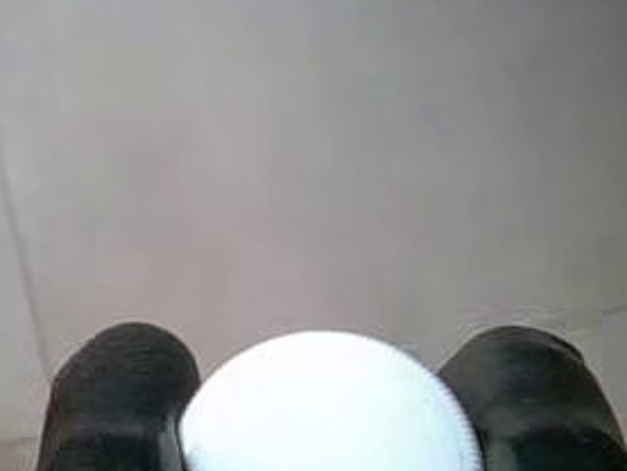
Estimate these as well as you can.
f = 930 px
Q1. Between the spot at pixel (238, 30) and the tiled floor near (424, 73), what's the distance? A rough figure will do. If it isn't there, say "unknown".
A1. About 14 cm

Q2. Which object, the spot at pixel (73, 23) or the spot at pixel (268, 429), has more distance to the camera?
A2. The spot at pixel (73, 23)

